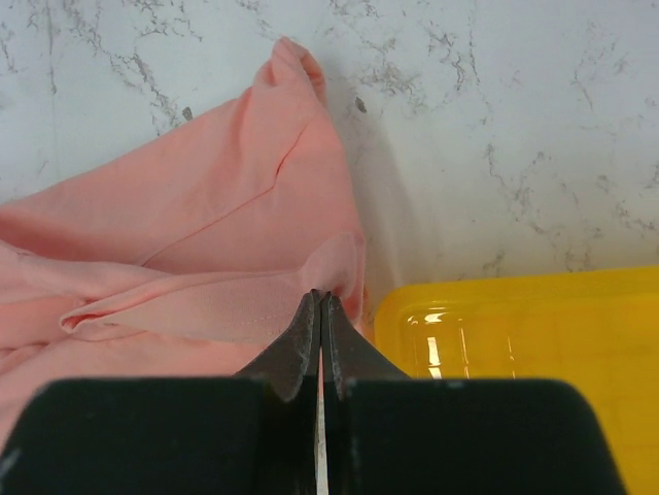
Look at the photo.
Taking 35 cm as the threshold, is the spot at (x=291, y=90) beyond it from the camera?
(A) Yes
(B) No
(B) No
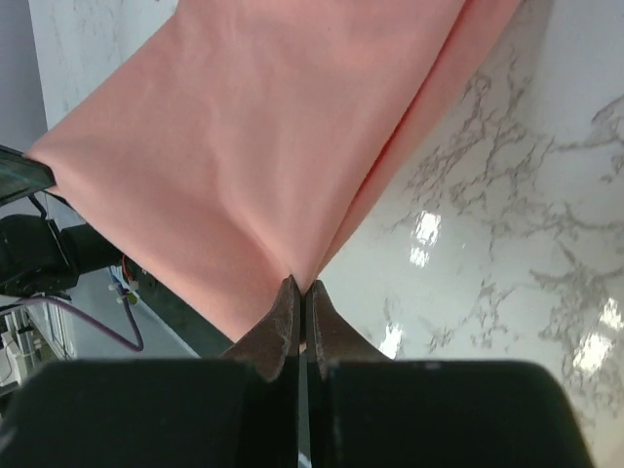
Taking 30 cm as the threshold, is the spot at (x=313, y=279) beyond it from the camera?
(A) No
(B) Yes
(A) No
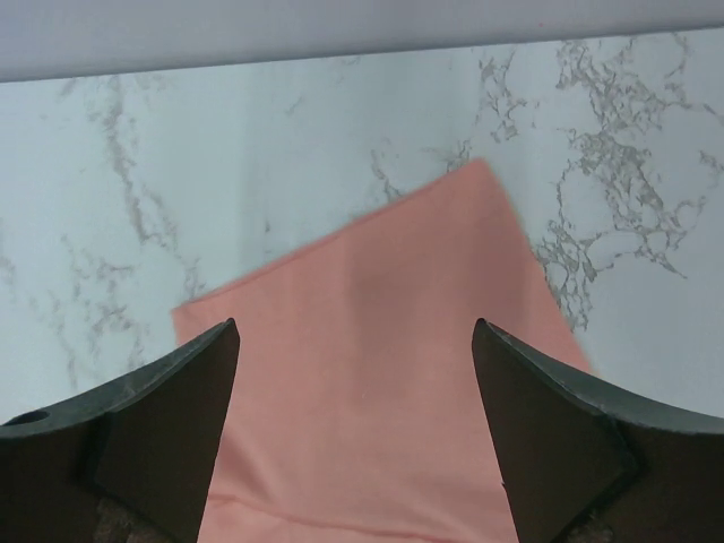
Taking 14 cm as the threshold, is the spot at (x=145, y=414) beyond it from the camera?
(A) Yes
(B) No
(B) No
